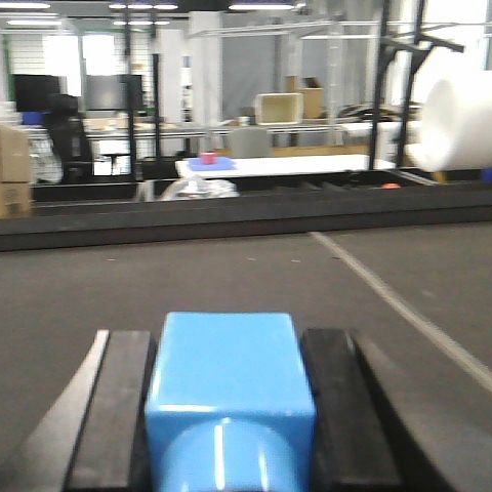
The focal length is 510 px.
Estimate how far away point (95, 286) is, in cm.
92.1
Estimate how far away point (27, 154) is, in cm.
127.5
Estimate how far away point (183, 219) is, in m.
1.154
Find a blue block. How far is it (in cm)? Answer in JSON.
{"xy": [231, 412], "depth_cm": 8.4}
